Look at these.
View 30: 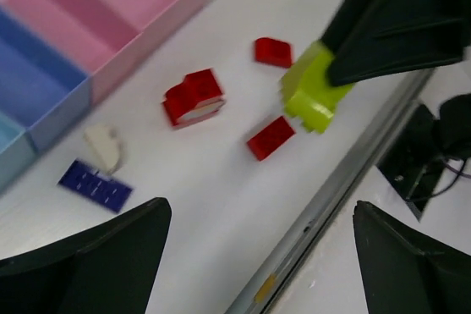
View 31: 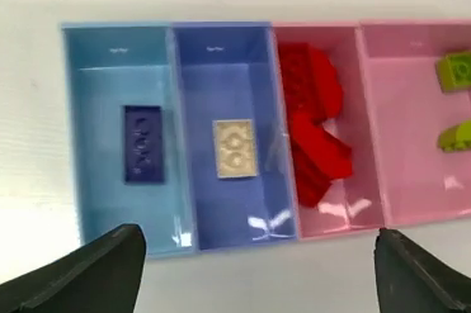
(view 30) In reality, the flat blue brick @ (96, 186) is 2.9 cm wide.
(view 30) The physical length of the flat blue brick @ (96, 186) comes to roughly 6.4 cm.
